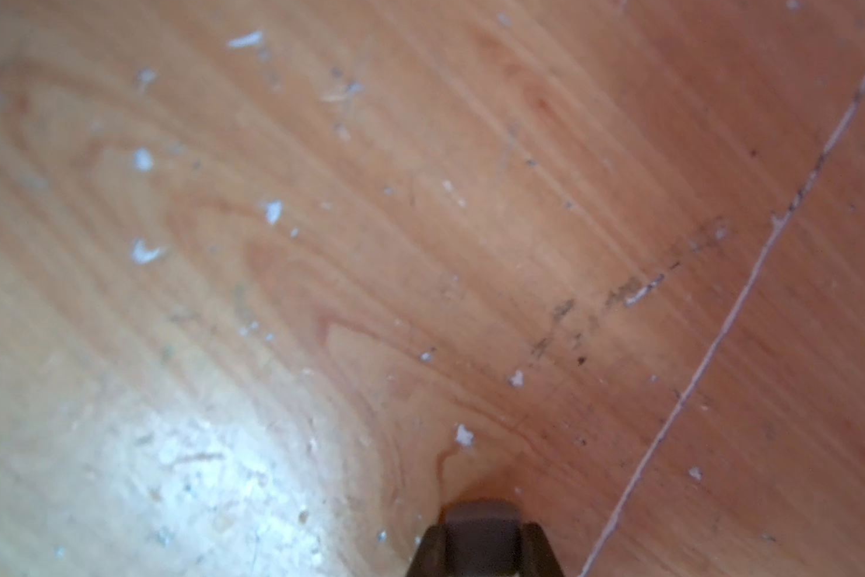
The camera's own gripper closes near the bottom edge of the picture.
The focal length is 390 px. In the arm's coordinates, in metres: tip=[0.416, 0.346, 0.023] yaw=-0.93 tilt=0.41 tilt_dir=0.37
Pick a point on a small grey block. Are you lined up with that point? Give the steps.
Small grey block: at (482, 543)
Going straight down, the gripper lands at: (487, 548)
Gap right in the image: about -0.001 m
Gap up in the image: about 0.002 m
Image right, in the arm's axes = (cos(yaw), sin(yaw)) = (cos(-0.93), sin(-0.93)) = (0.598, -0.802)
Image up, in the arm's axes = (-sin(yaw), cos(yaw)) = (0.802, 0.598)
Move = gap right * image right + gap up * image up = -0.001 * (0.598, -0.802) + 0.002 * (0.802, 0.598) = (0.001, 0.002) m
Goal = tip + move = (0.416, 0.346) + (0.001, 0.002) = (0.417, 0.348) m
Length of the move = sqrt(0.001^2 + 0.002^2) = 0.002 m
Lined up (within 0.02 m)? 0.002 < 0.02, so yes
